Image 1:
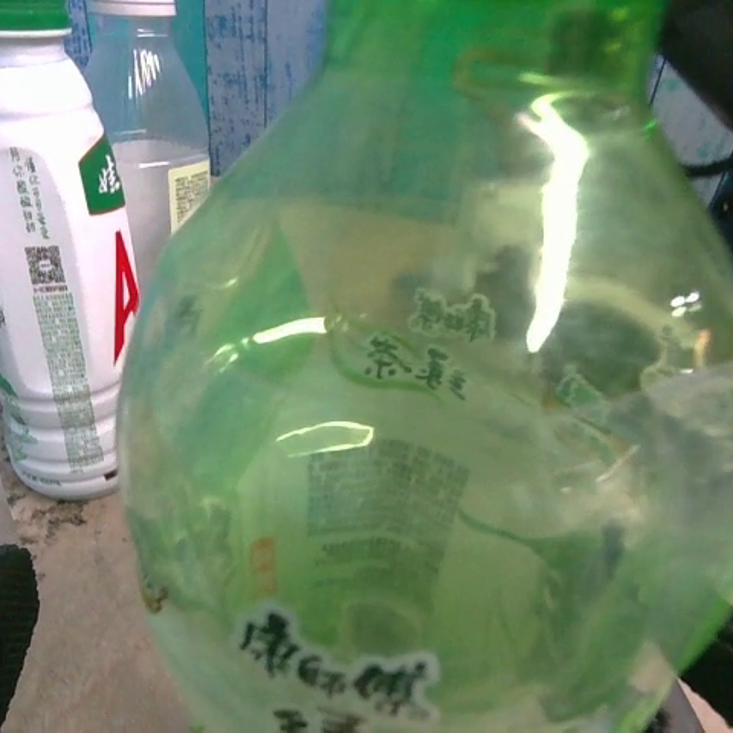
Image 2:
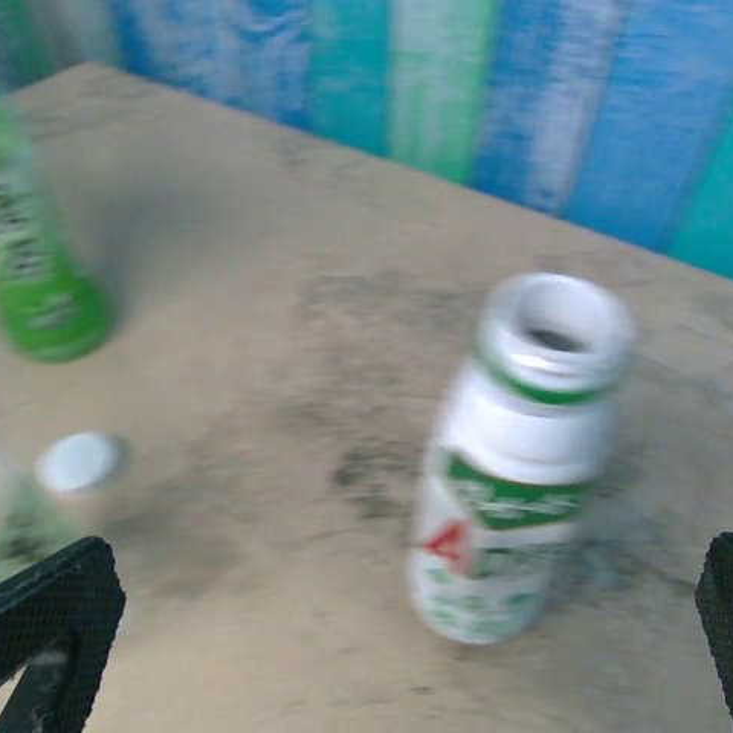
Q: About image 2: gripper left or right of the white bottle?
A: left
